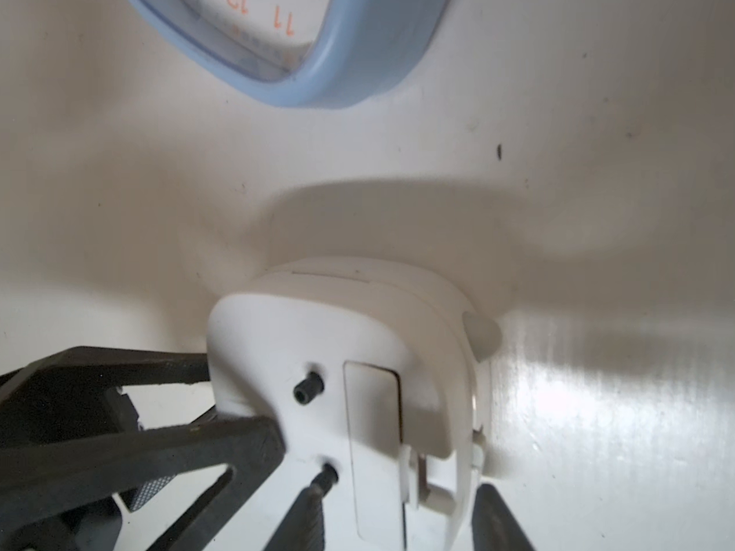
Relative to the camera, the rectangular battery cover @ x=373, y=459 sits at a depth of 109 millimetres.
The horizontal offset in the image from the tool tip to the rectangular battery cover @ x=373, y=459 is 6 millimetres to the left.
